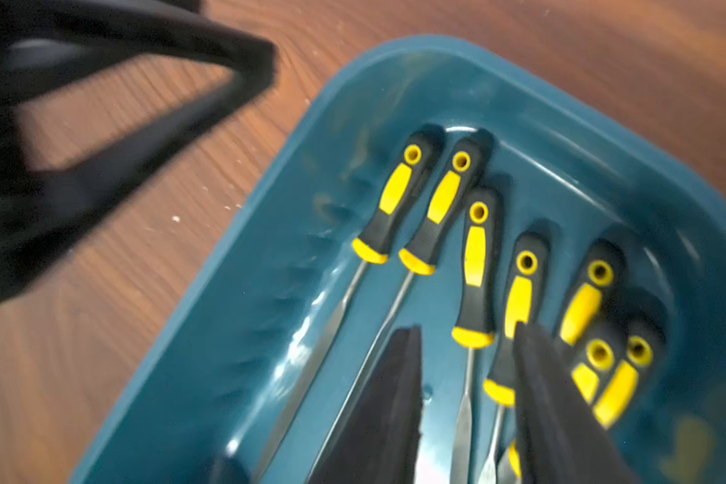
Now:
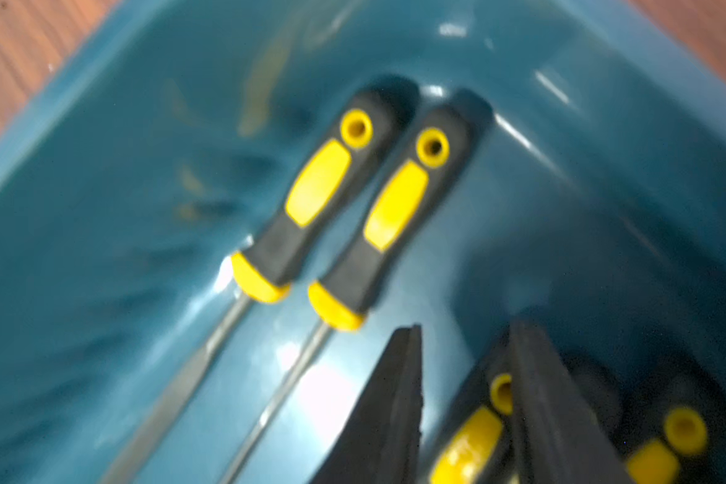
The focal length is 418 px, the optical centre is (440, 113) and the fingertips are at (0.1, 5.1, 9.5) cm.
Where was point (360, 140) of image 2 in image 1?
[415, 160]
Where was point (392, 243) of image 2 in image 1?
[445, 219]
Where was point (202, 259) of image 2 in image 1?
[336, 246]
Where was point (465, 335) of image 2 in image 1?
[494, 266]
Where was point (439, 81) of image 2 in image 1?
[459, 124]
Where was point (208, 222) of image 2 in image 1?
[338, 223]
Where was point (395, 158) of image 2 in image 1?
[440, 170]
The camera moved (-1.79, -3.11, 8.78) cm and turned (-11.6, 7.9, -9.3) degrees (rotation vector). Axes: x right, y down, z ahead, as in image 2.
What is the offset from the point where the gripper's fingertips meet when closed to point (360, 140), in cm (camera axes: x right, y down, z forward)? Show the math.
In image 1: (415, 160)
Lens distortion: small
Corrected for the turn = (415, 160) rotated by (11.6, -7.9, 9.3) degrees = (356, 66)
Shift in y = 66 - 140 = -74 px
Pixels from centre = 66 - 113 = -47 px
Depth = (focal length * move down - pixels from centre * move ahead) / shift = (418 * (-3.11) - (-47) * 8.78) / (-74) = (-1299.98 - (-412.66)) / (-74) = -887.32 / (-74) = 12.0 cm
Right of the camera = (x - centre x) * depth / focal length = (360 - 440) * 12.0 / 418 = -2.3 cm
Down from the camera = (y - centre y) * depth / focal length = (140 - 113) * 12.0 / 418 = 0.8 cm
Offset = (right, down, depth) - fingertips = (-2.3, 0.8, 12.0) - (0.1, 5.1, 9.5) = (-2.4, -4.3, 2.5) cm
Would the fingertips close on that exact spot? no
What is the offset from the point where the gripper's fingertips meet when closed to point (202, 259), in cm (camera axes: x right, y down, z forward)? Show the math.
In image 1: (336, 246)
Lens distortion: small
Corrected for the turn = (336, 246) rotated by (11.6, -7.9, 9.3) degrees = (264, 138)
Shift in y = 138 - 259 = -121 px
Pixels from centre = 138 - 113 = 25 px
Depth = (focal length * move down - pixels from centre * move ahead) / shift = (418 * (-3.11) - 25 * 8.78) / (-121) = (-1299.98 - 219.5) / (-121) = -1519.48 / (-121) = 12.6 cm
Right of the camera ~ -7.2 cm
Down from the camera ~ 4.1 cm
Offset = (right, down, depth) - fingertips = (-7.2, 4.1, 12.6) - (0.1, 5.1, 9.5) = (-7.3, -1.0, 3.1) cm
Would the fingertips close on that exact spot? no
